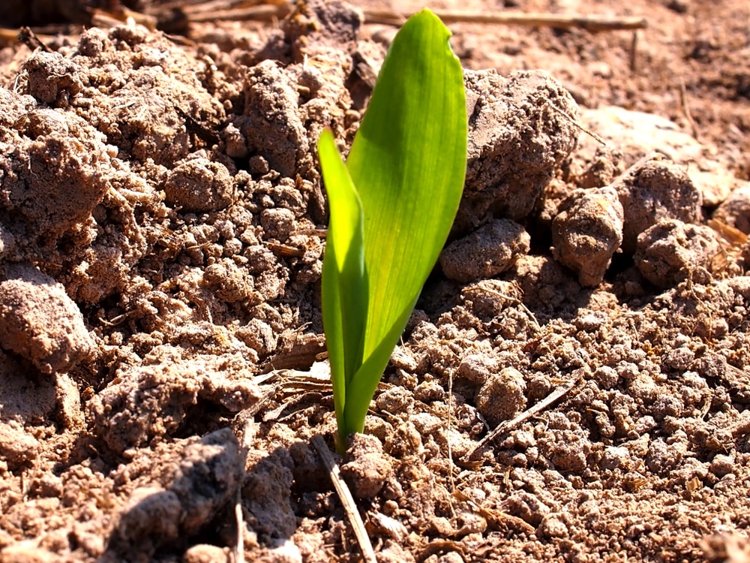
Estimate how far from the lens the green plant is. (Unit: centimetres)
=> 16.0
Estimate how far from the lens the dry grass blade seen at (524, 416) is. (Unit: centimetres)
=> 17.7
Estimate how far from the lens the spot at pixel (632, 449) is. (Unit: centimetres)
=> 17.5
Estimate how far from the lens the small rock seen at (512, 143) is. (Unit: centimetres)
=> 19.3
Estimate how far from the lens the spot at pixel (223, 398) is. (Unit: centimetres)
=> 16.6
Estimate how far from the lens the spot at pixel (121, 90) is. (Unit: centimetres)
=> 19.0
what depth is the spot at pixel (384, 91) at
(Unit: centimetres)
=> 15.7
